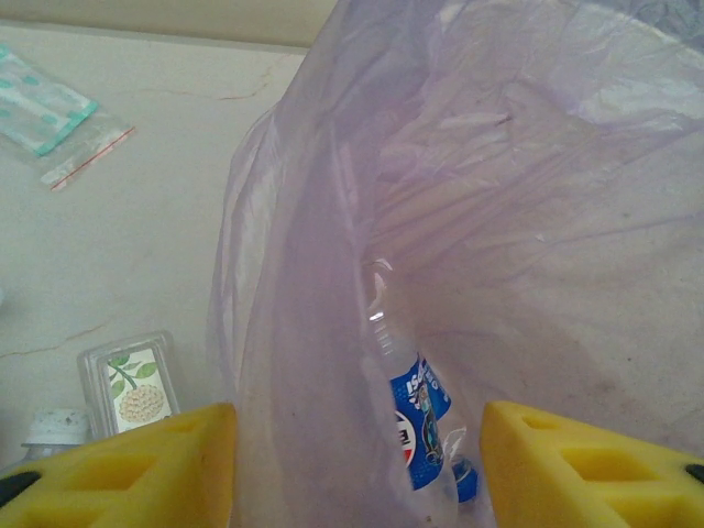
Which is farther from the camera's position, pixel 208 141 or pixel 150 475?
pixel 208 141

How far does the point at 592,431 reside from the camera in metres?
0.074

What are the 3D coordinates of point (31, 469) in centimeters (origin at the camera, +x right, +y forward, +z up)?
(-4.9, 6.5, -3.1)

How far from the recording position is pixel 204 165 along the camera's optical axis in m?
0.395

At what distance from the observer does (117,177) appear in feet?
1.182

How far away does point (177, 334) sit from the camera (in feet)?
1.098

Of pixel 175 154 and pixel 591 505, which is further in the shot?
pixel 175 154

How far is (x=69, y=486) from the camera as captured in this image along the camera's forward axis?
61mm

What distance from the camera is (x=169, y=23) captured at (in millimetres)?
450

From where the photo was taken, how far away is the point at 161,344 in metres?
0.278

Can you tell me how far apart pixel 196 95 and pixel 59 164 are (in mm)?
140

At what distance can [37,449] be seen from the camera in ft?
0.804

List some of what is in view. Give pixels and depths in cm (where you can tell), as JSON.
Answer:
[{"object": "blue-labelled plastic bottle", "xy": [417, 422]}, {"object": "sachet", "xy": [50, 116], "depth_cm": 35.4}, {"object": "pink bag", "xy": [517, 220]}]

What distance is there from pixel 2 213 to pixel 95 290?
0.088 metres

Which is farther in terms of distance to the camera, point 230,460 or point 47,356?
point 47,356

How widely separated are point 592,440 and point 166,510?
0.221 ft

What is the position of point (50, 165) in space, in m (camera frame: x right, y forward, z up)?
(-0.242, 0.342, 0.078)

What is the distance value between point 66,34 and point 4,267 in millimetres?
229
